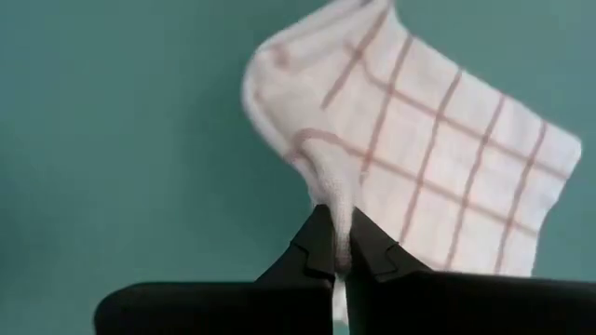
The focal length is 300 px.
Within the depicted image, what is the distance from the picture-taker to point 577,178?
324 millimetres

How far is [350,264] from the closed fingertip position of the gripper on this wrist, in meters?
0.033

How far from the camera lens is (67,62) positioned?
0.601 feet

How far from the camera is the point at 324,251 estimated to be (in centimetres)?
7.0

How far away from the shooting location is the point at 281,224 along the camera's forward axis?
218 mm

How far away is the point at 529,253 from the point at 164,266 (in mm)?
317

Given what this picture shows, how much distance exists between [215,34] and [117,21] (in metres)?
0.062

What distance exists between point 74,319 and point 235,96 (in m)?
0.169

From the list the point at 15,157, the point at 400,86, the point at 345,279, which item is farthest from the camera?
the point at 400,86

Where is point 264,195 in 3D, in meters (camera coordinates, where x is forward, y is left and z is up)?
(0.216, 0.028, -0.020)

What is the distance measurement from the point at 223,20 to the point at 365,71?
0.112 metres

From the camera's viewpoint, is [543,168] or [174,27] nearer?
[174,27]

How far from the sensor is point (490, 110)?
0.273 metres

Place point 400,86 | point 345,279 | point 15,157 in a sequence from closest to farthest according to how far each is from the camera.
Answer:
point 345,279 → point 15,157 → point 400,86

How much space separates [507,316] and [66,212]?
0.218m

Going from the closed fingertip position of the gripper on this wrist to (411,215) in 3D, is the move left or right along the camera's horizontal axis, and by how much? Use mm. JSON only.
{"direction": "right", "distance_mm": 75}

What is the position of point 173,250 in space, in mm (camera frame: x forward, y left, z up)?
(193, 84, -53)

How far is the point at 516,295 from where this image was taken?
0.035m

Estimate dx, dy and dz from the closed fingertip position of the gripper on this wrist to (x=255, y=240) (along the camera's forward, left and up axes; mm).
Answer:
(102, 44, -32)

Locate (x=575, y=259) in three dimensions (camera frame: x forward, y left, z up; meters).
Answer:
(0.315, -0.289, -0.097)

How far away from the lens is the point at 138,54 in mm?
197

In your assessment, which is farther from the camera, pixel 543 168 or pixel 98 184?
pixel 543 168

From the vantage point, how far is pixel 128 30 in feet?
0.644

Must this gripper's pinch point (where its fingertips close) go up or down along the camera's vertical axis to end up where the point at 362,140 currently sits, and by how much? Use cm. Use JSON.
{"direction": "up", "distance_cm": 3.9}

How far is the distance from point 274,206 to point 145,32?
5.80 inches

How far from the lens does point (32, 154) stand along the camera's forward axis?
174 millimetres
